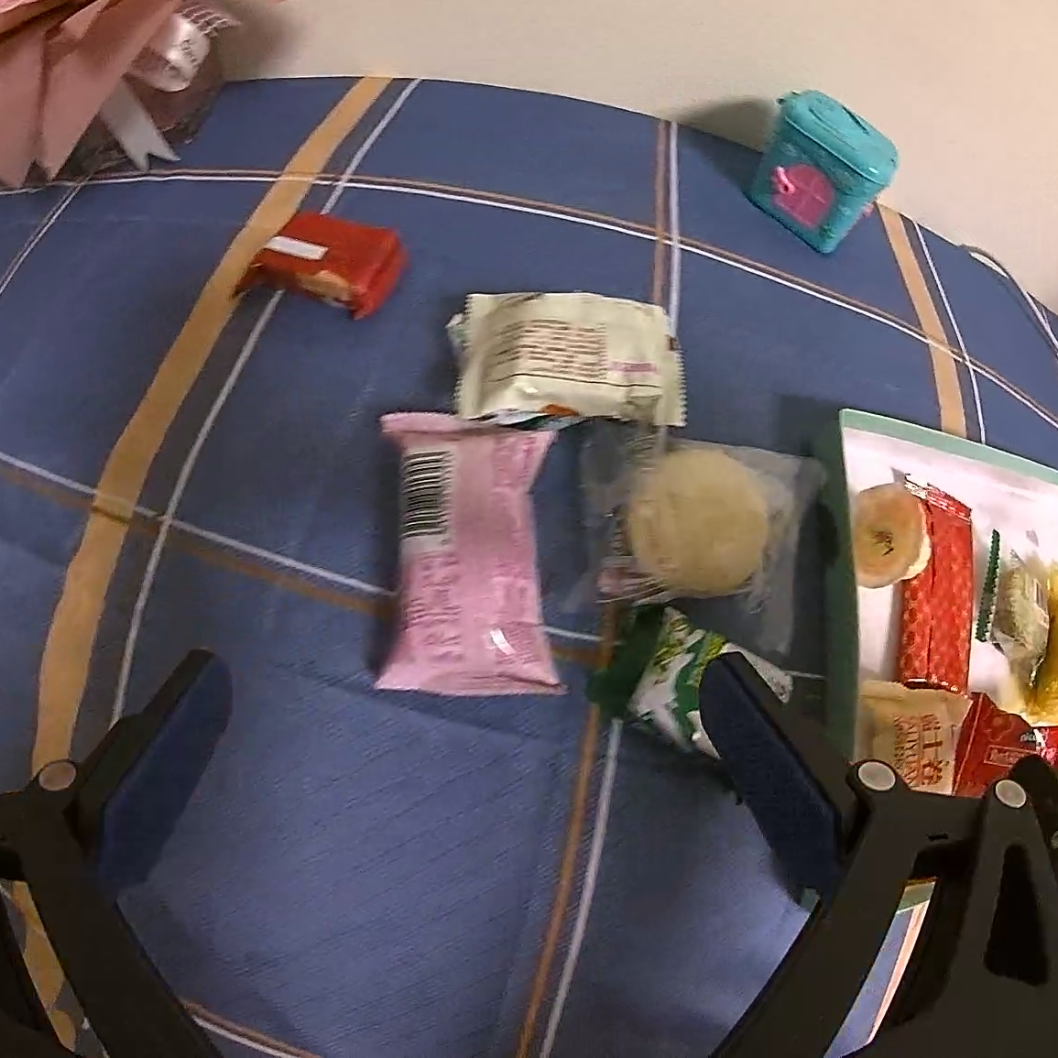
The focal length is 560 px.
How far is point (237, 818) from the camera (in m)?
0.179
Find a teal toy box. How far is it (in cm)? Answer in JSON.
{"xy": [823, 167], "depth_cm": 24.6}
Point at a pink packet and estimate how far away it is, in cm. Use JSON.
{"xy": [472, 634], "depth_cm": 17.9}
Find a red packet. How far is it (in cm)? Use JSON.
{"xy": [934, 642], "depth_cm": 19.2}
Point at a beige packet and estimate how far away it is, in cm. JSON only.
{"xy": [558, 356], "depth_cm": 20.5}
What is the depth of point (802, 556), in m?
0.221
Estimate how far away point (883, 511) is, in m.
0.201
